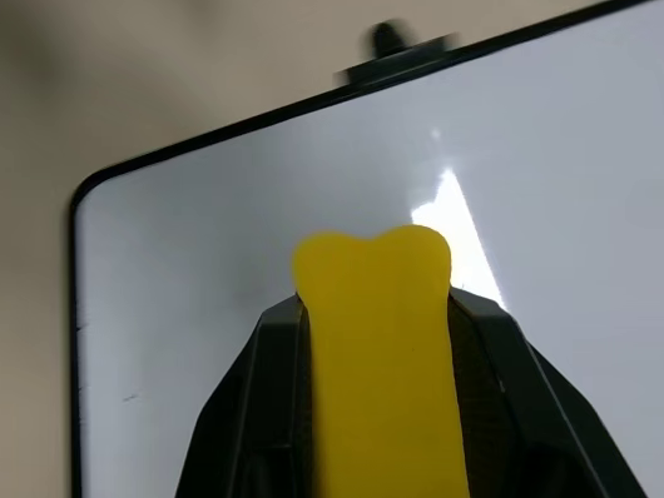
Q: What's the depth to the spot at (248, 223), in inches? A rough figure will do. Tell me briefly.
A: The range from the camera to the spot at (248, 223) is 5 in.
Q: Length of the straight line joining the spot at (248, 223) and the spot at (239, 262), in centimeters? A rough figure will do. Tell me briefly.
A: Going straight from the spot at (248, 223) to the spot at (239, 262) covers 1 cm.
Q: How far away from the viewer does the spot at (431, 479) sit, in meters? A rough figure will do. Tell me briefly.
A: The camera is separated from the spot at (431, 479) by 0.08 m.
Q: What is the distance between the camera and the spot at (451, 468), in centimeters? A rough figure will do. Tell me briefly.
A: In this image, the depth of the spot at (451, 468) is roughly 8 cm.
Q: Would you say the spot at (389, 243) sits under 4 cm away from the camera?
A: No
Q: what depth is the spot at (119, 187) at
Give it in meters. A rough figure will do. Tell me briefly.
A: The distance between the lens and the spot at (119, 187) is 0.13 m.
